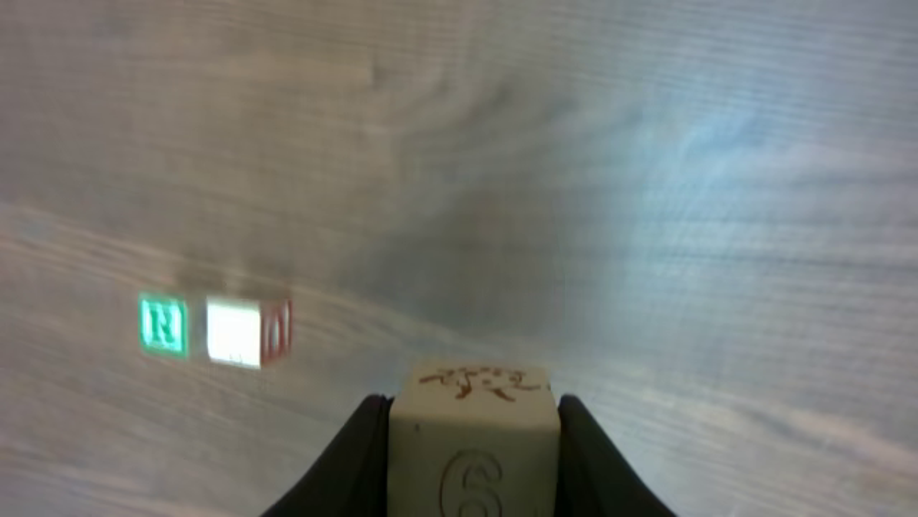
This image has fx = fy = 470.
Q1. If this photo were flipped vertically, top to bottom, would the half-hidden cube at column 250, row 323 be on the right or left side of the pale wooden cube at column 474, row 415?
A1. left

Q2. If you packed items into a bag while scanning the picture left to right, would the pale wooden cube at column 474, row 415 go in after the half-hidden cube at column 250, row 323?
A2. yes

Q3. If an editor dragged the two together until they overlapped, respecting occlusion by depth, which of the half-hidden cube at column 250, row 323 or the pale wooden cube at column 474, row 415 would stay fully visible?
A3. the pale wooden cube

